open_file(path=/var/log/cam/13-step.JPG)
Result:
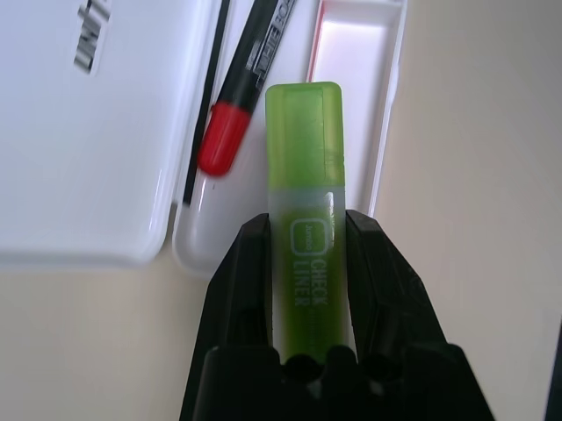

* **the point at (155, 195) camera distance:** 15.6 centimeters
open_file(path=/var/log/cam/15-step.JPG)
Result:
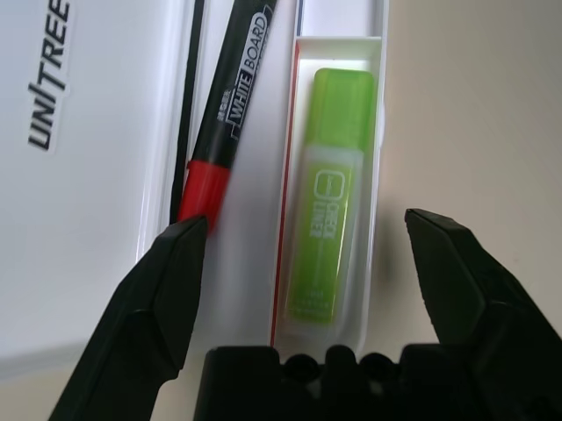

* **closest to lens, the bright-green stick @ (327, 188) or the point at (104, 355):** the point at (104, 355)
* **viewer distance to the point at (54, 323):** 11.9 centimeters
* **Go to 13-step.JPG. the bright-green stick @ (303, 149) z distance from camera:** 10.6 centimeters
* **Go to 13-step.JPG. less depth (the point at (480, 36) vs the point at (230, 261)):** the point at (230, 261)
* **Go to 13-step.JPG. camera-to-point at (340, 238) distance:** 10.9 centimeters
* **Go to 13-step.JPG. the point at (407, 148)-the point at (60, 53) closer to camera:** the point at (60, 53)
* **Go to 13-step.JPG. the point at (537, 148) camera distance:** 16.3 centimeters
